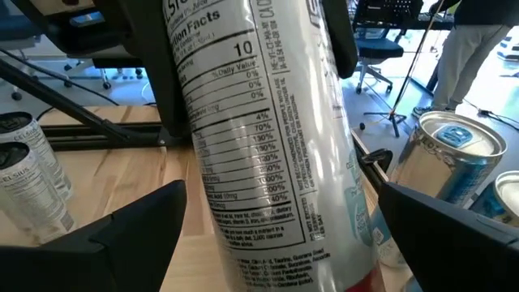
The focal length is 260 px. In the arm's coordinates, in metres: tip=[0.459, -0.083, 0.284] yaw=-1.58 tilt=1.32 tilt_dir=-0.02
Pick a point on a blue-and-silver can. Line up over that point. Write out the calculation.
Blue-and-silver can: pixel (451, 155)
Where the gripper would land: (290, 190)
Gap right in the image ~ 0.108 m
Gap up in the image ~ 0.052 m
Image right, in the arm's axes = (cos(yaw), sin(yaw)) = (cos(-1.58), sin(-1.58)) = (-0.009, -1.000)
Image up, in the arm's axes = (-sin(yaw), cos(yaw)) = (1.000, -0.009)
Move = gap right * image right + gap up * image up = 0.108 * (-0.009, -1.000) + 0.052 * (1.000, -0.009) = (0.051, -0.108) m
Target = tip + move = (0.459, -0.083) + (0.051, -0.108) = (0.510, -0.191) m
Distance to move = sqrt(0.051**2 + (-0.108)**2) = 0.119 m
Lined up to begin with (within 0.02 m)? 0.119 >= 0.02, so no
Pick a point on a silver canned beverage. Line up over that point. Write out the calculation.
Silver canned beverage: pixel (33, 206)
Where the gripper would land: (290, 190)
Gap right in the image ~ -0.293 m
Gap up in the image ~ 0.145 m (measured parallel to the ground, though from here the point appears below the landing spot)
Image right, in the arm's axes = (cos(yaw), sin(yaw)) = (cos(-1.58), sin(-1.58)) = (-0.009, -1.000)
Image up, in the arm's axes = (-sin(yaw), cos(yaw)) = (1.000, -0.009)
Move = gap right * image right + gap up * image up = -0.293 * (-0.009, -1.000) + 0.145 * (1.000, -0.009) = (0.148, 0.292) m
Target = tip + move = (0.459, -0.083) + (0.148, 0.292) = (0.607, 0.209) m
Distance to move = sqrt(0.148**2 + 0.292**2) = 0.327 m
Lined up to begin with (within 0.02 m)? 0.327 >= 0.02, so no
